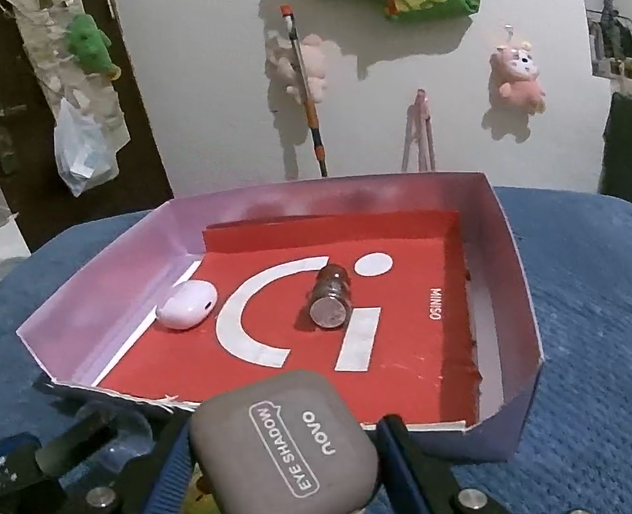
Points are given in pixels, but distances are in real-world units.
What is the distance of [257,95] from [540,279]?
1341 mm

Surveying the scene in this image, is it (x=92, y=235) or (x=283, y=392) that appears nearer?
(x=283, y=392)

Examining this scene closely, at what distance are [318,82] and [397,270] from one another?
111.3 cm

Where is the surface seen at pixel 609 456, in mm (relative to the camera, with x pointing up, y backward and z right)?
(-92, -141, 155)

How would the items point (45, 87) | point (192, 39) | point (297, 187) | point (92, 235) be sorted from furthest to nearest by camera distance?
point (192, 39), point (45, 87), point (92, 235), point (297, 187)

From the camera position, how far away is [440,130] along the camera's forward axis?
1.354 meters

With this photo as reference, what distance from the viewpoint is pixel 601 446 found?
14.8 centimetres

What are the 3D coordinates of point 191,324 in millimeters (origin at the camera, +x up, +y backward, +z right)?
(-52, -299, -99)

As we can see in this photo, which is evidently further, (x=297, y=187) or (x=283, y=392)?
(x=297, y=187)

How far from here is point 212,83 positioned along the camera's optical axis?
1393 mm

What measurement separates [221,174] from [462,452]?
157.1cm

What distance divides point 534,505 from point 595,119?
1.578 m

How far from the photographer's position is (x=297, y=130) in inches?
57.06

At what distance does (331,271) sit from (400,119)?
4.017 feet

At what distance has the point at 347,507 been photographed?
8.7cm

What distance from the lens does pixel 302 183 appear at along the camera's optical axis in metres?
0.357

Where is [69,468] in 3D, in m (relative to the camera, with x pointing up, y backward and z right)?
(-0.091, -0.132, -0.110)

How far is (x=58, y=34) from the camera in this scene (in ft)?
3.025

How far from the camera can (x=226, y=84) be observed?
138.7 centimetres

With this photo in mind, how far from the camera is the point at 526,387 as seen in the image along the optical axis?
131 millimetres

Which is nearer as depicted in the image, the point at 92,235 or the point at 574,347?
the point at 574,347

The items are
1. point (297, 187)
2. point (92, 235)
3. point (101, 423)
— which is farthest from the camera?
point (92, 235)

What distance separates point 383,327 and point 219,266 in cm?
19.0
